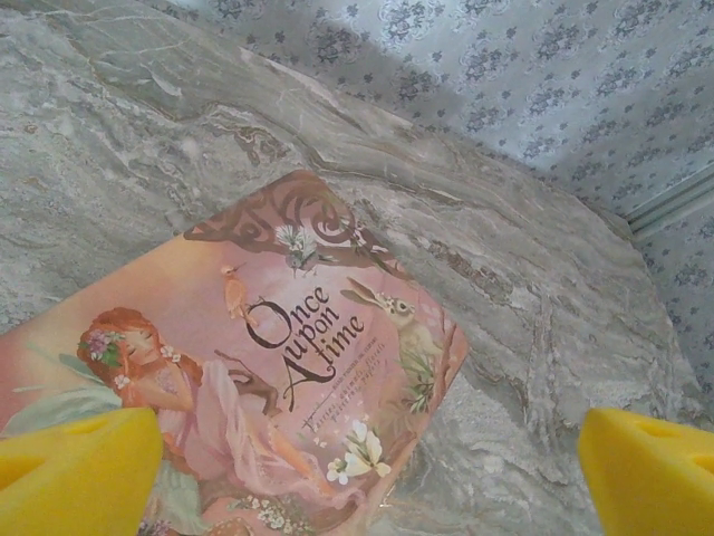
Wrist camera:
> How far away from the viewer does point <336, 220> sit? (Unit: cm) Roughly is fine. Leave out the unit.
30
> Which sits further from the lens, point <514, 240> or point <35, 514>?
point <514, 240>
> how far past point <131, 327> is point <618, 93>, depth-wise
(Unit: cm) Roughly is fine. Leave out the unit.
38
